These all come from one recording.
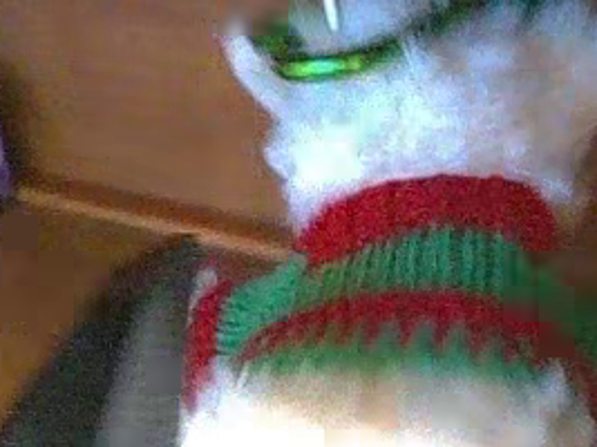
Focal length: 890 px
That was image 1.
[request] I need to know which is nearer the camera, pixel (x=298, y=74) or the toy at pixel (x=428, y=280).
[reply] the toy at pixel (x=428, y=280)
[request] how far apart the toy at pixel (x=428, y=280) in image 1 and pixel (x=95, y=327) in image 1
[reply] 6.1 centimeters
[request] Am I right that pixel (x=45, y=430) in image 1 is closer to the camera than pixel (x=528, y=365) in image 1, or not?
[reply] yep
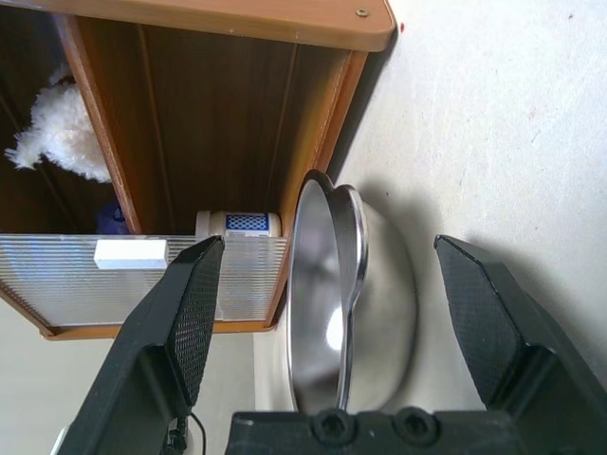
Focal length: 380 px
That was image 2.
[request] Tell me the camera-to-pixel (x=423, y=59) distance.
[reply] 16.7 centimeters
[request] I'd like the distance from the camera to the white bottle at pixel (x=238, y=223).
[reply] 44.9 centimeters
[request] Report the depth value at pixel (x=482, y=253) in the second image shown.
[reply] 9.2 centimeters
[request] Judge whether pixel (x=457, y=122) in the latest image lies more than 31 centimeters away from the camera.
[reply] nope
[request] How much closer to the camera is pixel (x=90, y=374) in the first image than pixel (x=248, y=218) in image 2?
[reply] 37.1 centimeters
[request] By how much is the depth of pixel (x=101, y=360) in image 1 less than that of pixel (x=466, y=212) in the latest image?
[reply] 5.0 centimeters
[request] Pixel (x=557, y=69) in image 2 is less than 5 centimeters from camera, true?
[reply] nope
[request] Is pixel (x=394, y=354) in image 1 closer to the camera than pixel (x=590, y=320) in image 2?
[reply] nope
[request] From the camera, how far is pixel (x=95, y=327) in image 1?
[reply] 9.3 centimeters
